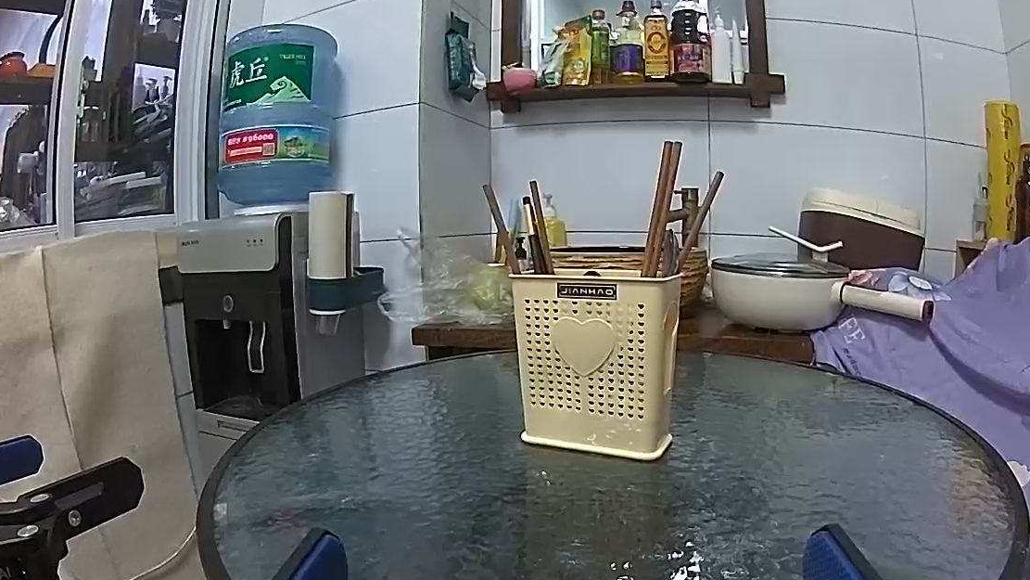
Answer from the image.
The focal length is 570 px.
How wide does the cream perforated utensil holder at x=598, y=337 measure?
13.6 centimetres
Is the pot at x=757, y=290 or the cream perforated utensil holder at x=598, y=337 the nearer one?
The cream perforated utensil holder
